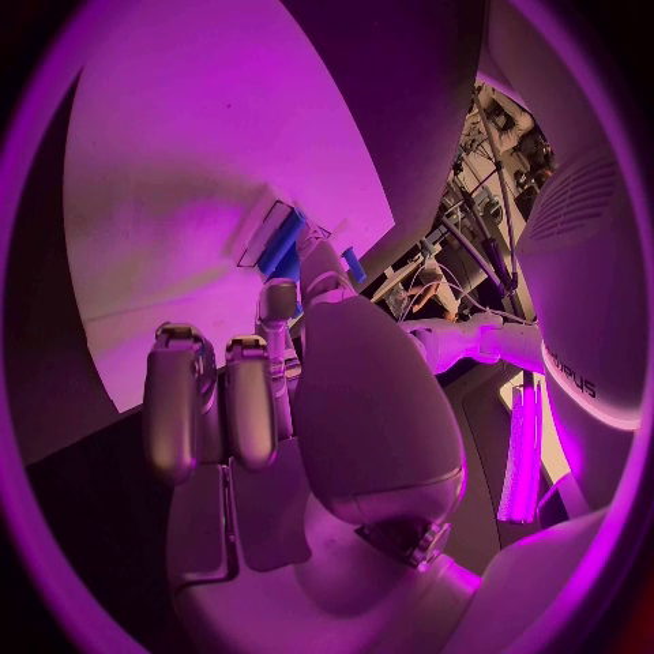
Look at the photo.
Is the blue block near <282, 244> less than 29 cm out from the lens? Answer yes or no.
Yes

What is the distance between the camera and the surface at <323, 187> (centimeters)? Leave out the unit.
13.6

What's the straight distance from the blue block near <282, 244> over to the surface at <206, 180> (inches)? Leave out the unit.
2.6

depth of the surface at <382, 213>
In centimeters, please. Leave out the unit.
24.5

